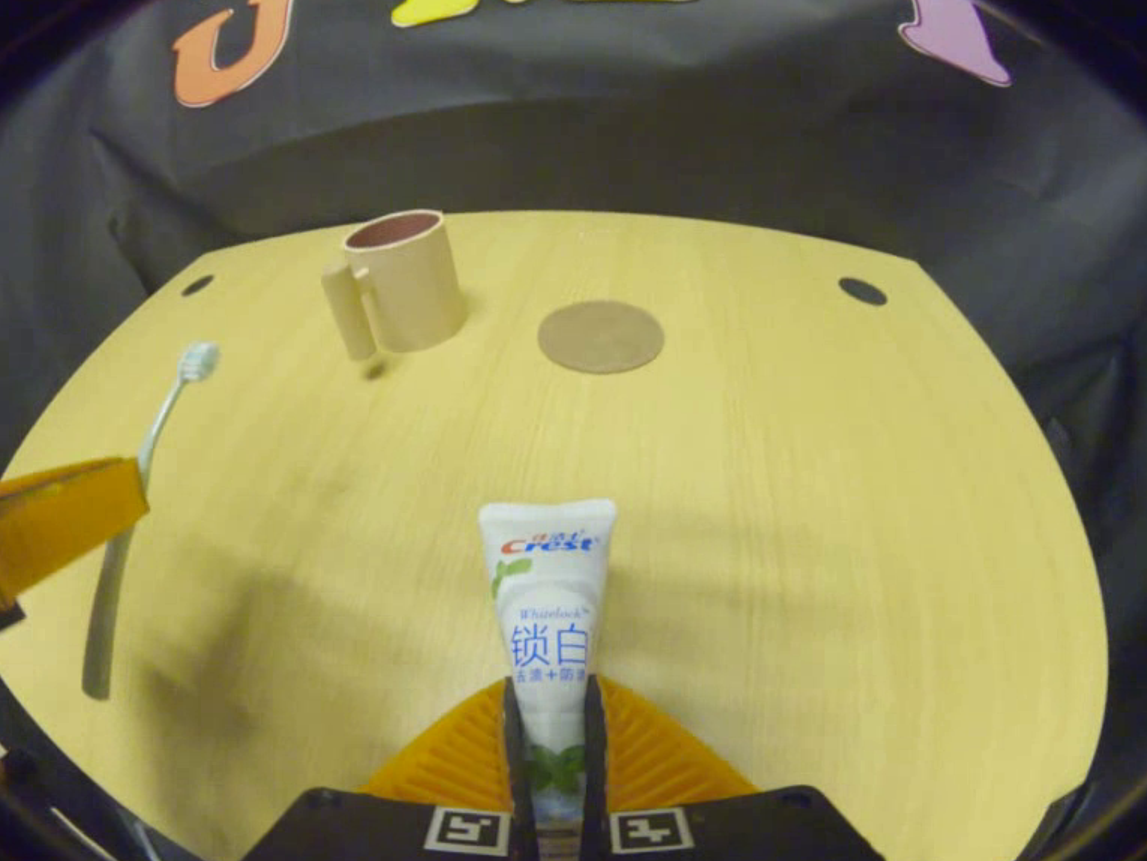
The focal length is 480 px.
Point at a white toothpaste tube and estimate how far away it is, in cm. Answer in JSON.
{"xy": [543, 540], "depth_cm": 16.5}
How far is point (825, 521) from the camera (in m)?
0.235
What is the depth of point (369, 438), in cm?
29.0
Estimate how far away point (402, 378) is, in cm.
32.6
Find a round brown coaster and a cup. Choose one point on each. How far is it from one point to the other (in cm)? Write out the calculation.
Round brown coaster: pixel (603, 338), depth ≈ 34.1 cm
Cup: pixel (398, 305), depth ≈ 31.1 cm
Gap in the image plane ≈ 14.9 cm
Depth gap = 34.1 - 31.1 = 3.0 cm
Straight-line distance = √(gap in the image plane² + depth gap²) = √(14.9² + 3.0²) = 15.2 cm
